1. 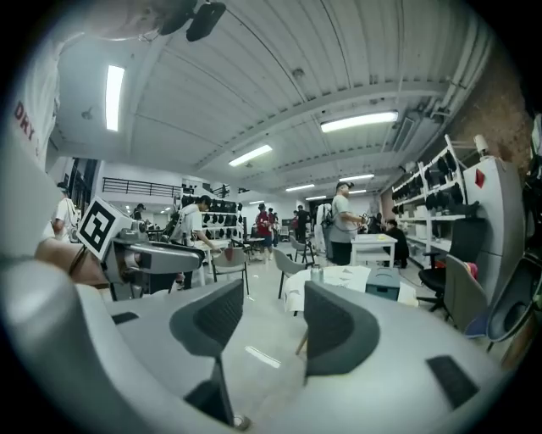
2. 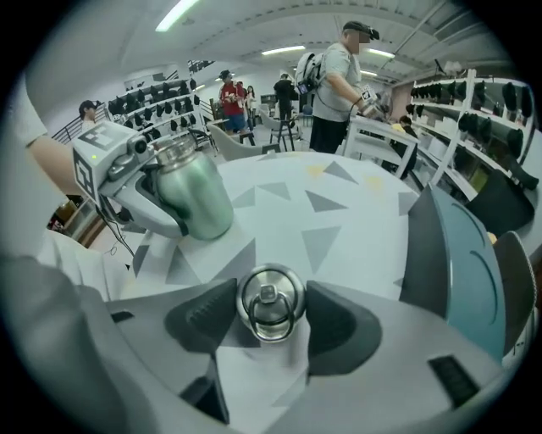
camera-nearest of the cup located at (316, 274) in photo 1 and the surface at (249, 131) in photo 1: cup located at (316, 274) in photo 1
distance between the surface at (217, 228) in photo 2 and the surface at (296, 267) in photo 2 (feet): 0.4
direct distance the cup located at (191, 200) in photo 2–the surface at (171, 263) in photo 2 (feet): 0.3
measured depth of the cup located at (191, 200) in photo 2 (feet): 0.4
